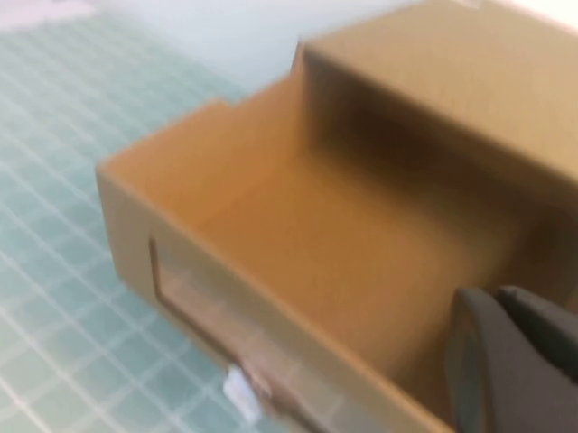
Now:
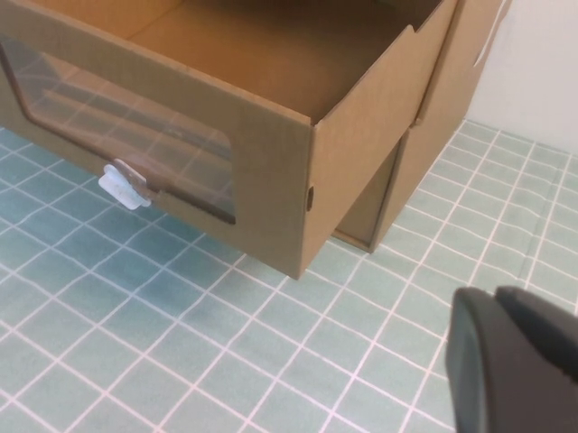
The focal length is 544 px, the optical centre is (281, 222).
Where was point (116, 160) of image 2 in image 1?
[243, 360]
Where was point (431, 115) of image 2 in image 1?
hidden
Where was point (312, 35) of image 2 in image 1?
[433, 205]
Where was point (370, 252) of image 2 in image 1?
out of view
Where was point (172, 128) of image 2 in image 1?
[318, 373]
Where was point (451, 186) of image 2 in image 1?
hidden
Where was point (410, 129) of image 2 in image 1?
hidden
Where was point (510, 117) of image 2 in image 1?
out of view
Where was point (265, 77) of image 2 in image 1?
[384, 252]
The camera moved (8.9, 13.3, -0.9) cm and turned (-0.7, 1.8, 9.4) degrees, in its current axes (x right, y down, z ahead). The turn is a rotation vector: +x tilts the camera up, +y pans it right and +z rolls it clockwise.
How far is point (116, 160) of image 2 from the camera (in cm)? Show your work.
Same point in image 1: (243, 360)
Lens distortion: small
Corrected for the turn = (243, 360) rotated by (0.7, -1.8, -9.4) degrees = (249, 359)
Parallax in y = 359 − 160 = 199 px
Pixels from centre = 359 − 222 = 137 px
Depth = (focal length × move down − pixels from centre × move ahead) ÷ parallax = (544 × 13.3 − 137 × (-0.9)) ÷ 199 = (7235.2 − (-123.3)) ÷ 199 = 7358.5 ÷ 199 = 37.0 cm
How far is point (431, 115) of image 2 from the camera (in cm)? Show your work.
Same point in image 1: hidden, so can't triangulate
Depth by eye ≈ 47.5 cm
